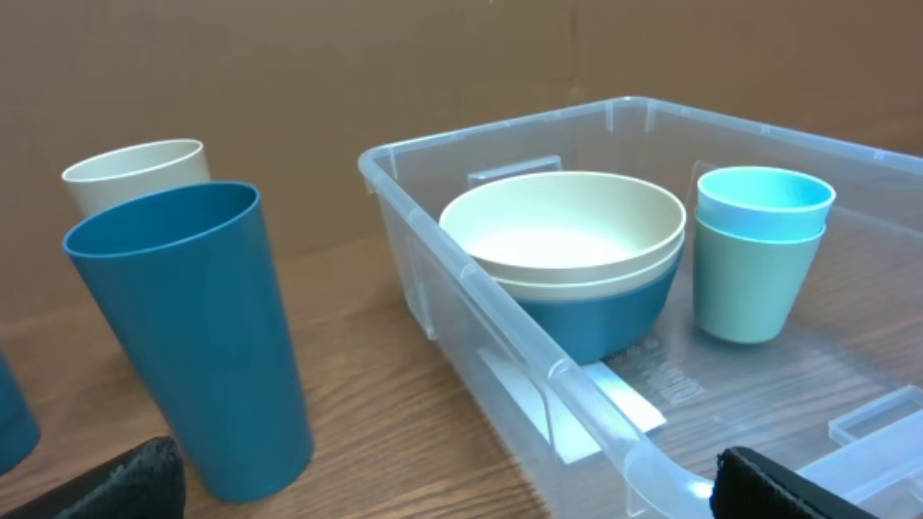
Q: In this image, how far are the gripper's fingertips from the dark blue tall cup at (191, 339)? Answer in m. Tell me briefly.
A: Around 0.197 meters, I'd say.
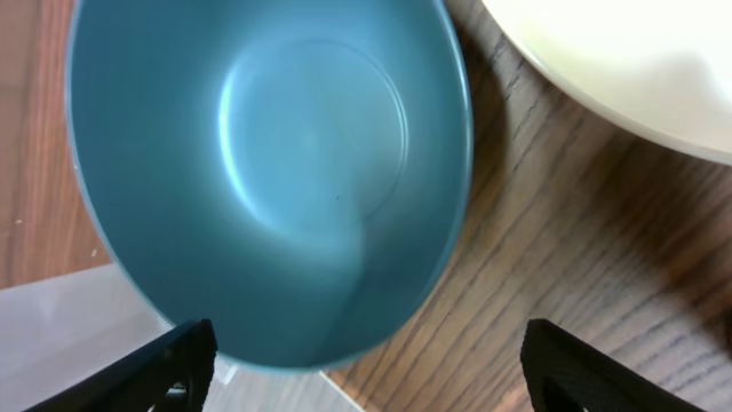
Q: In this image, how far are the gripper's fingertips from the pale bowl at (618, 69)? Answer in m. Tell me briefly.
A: Around 0.122 meters, I'd say.
